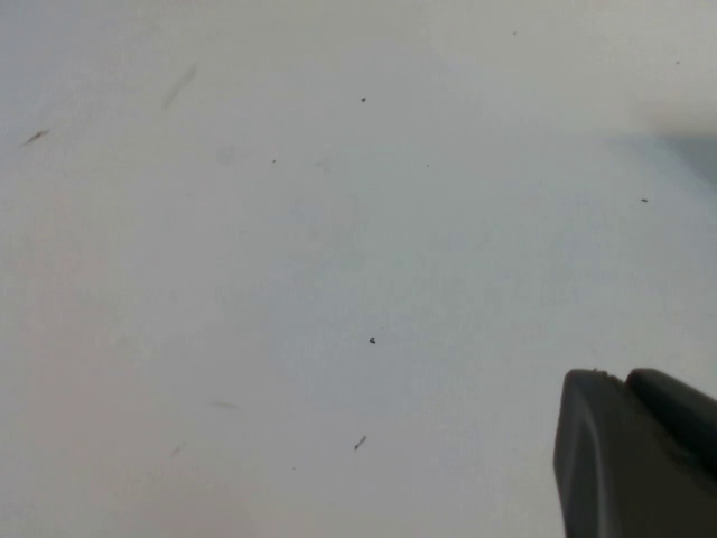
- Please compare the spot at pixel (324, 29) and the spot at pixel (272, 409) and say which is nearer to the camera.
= spot at pixel (272, 409)
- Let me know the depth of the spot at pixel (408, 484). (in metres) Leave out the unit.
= 0.268
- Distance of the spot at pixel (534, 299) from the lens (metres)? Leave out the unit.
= 0.331
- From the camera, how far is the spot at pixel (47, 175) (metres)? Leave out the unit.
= 0.433
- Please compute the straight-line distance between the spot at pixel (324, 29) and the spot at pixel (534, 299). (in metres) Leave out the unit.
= 0.325
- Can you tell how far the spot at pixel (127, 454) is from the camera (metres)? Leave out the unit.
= 0.291
